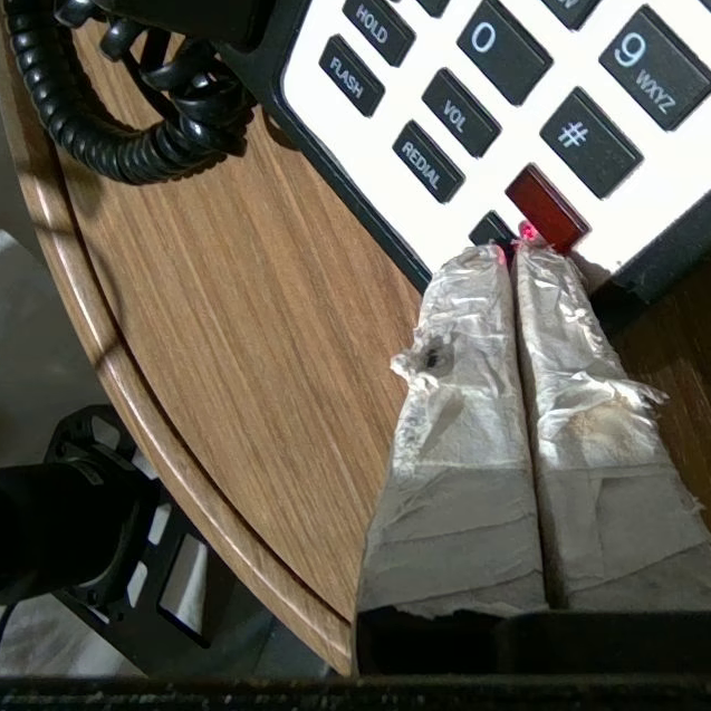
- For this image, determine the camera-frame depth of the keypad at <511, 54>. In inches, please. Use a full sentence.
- From the viewpoint of this photo, the keypad at <511, 54> is 4.5 inches away.
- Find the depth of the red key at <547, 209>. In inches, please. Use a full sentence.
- The z-distance from the camera to the red key at <547, 209> is 4.8 inches.
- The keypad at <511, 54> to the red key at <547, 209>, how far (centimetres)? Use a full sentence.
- The direct distance between the keypad at <511, 54> and the red key at <547, 209> works out to 2.5 centimetres.
